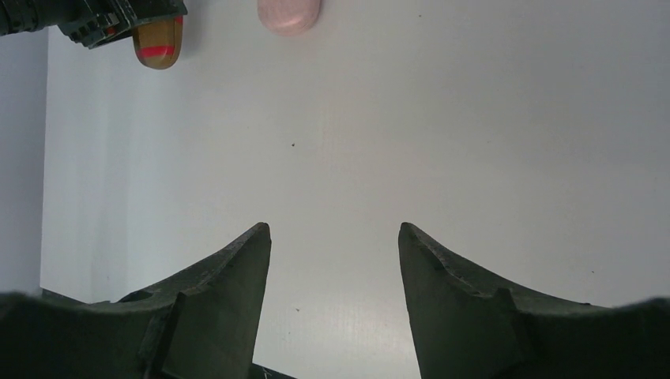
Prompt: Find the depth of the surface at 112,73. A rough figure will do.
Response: 51 cm

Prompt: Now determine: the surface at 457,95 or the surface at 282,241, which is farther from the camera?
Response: the surface at 282,241

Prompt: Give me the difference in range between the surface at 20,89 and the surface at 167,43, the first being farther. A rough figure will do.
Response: 27 cm

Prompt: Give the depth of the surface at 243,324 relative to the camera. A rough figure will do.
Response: 10 cm

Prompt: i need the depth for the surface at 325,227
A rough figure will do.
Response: 32 cm

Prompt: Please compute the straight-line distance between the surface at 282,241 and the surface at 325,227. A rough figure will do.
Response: 5 cm

